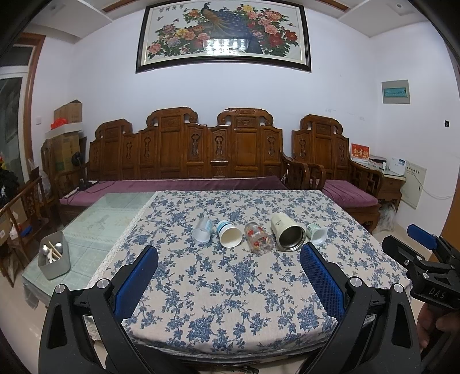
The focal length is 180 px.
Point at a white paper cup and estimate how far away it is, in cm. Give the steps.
Location: (230, 235)
Endpoints: (219, 236), (239, 229)
Size in the image = sqrt((239 - 219)**2 + (236 - 229)**2) = 21 px
True size ~ 6.6 cm
Distance = focal length * true size / size in the image = 180 * 6.6 / 21 = 56.6 cm
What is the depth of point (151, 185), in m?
1.406
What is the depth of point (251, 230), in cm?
53.7
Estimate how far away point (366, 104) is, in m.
1.452
